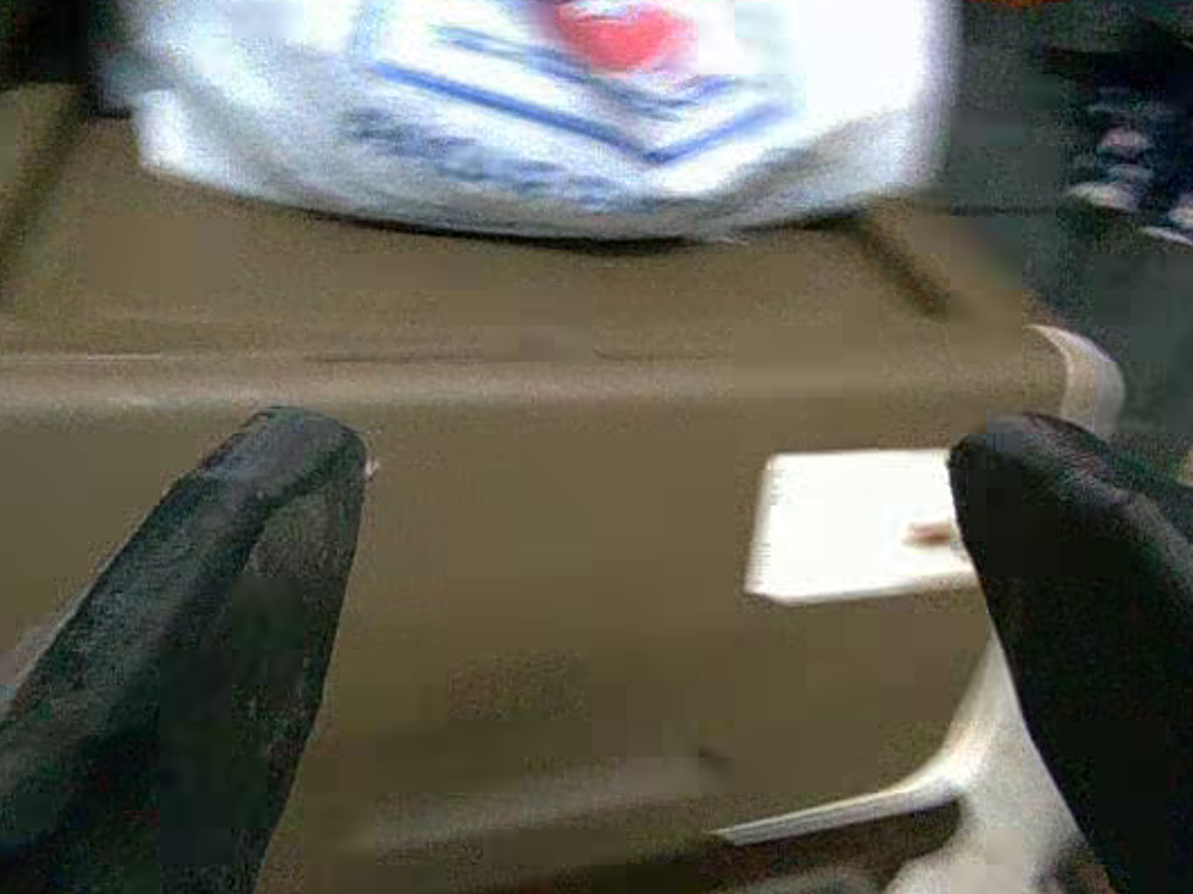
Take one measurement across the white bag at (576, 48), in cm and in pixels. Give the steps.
Physical span ≈ 30.1 cm
Edge pixels: (138, 48), (944, 48)
Apparent span = 944 - 138 = 806 px
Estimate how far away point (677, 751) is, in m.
0.31
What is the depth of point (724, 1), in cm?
29.8
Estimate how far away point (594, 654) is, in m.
0.28
